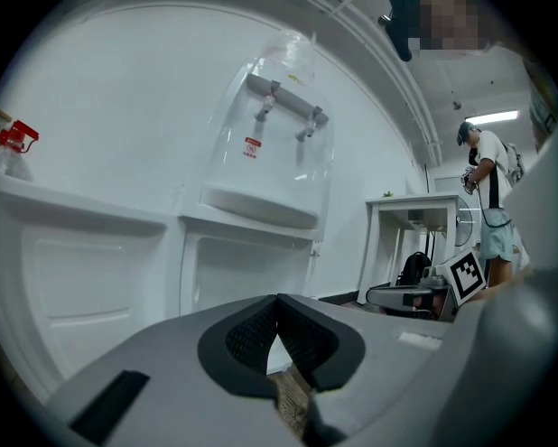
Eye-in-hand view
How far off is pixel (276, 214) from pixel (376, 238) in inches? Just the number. 36.5
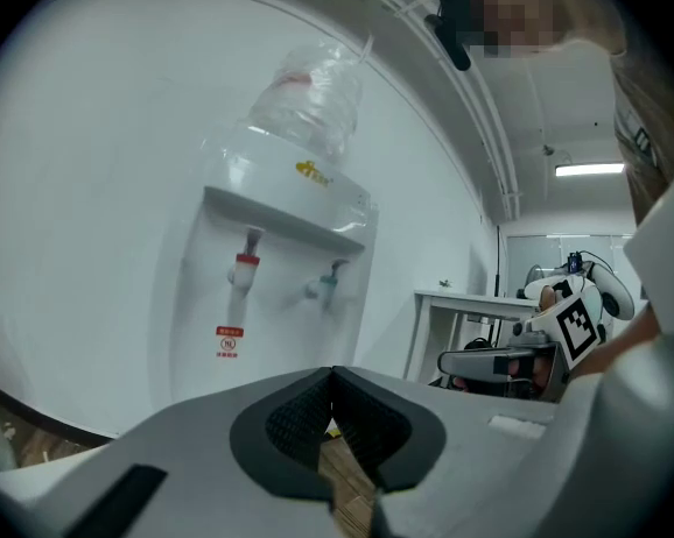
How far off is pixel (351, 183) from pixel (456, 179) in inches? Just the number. 77.0
